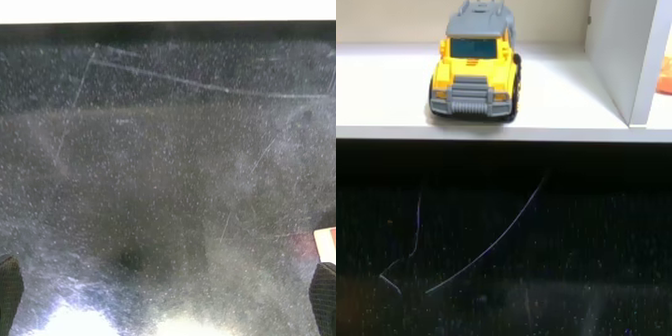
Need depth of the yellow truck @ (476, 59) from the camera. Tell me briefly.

The depth of the yellow truck @ (476, 59) is 26.6cm.

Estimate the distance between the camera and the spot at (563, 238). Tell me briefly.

The spot at (563, 238) is at a depth of 34.3cm.

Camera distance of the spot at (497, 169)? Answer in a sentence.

The picture puts the spot at (497, 169) at a depth of 42.8cm.

